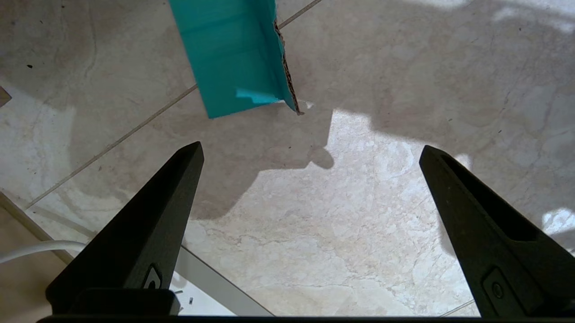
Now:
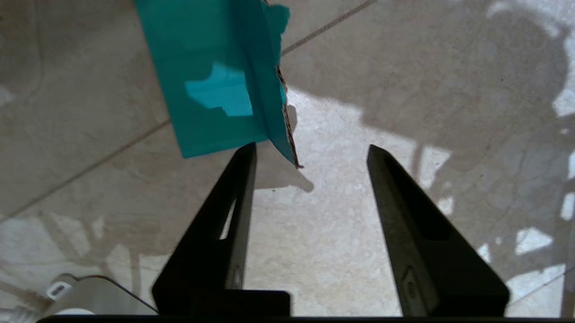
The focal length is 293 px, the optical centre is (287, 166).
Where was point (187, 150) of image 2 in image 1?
[212, 111]
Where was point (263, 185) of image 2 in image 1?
[280, 142]
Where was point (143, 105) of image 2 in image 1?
[174, 73]
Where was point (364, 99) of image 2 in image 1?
[371, 57]
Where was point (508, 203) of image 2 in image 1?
[532, 160]
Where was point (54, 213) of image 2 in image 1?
[110, 168]
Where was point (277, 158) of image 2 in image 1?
[291, 116]
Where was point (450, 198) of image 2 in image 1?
[466, 155]
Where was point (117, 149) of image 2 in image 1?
[155, 112]
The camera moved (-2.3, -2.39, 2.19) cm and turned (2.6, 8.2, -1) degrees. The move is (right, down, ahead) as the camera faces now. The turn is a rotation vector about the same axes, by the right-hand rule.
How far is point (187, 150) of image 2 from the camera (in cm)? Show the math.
Match in image 1: (212, 111)
Lens distortion: small
With the camera's turn undone = (212, 111) rotated by (-2.6, -8.2, 1) degrees = (167, 121)
Shift in y = 121 - 150 = -29 px
Pixels from centre = 121 - 166 = -45 px
Depth = (focal length * move down - pixels from centre * move ahead) / shift = (293 * (-2.39) - (-45) * 2.19) / (-29) = (-700.27 - (-98.55)) / (-29) = -601.72 / (-29) = 20.7 cm
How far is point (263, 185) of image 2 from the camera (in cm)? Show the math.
Match in image 1: (280, 142)
Lens distortion: small
With the camera's turn undone = (280, 142) rotated by (-2.6, -8.2, 1) degrees = (238, 155)
Shift in y = 155 - 185 = -30 px
Pixels from centre = 155 - 166 = -11 px
Depth = (focal length * move down - pixels from centre * move ahead) / shift = (293 * (-2.39) - (-11) * 2.19) / (-30) = (-700.27 - (-24.09)) / (-30) = -676.18 / (-30) = 22.5 cm
